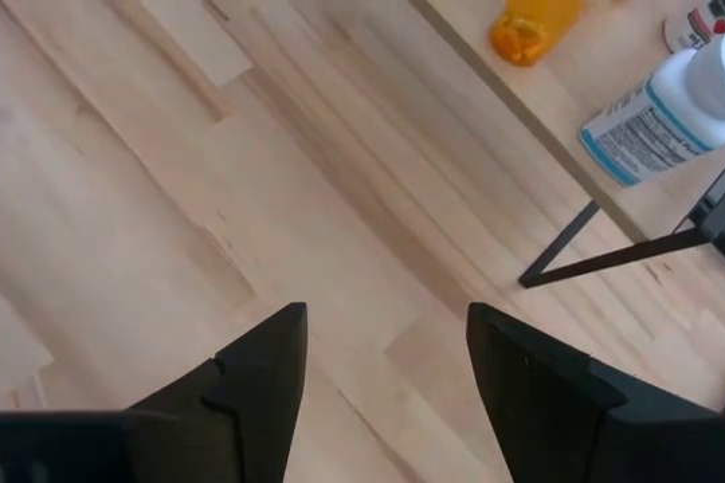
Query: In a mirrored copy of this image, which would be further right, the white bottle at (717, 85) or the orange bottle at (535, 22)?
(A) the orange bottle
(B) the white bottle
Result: A
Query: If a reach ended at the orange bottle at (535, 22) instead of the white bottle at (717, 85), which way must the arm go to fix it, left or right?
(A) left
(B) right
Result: B
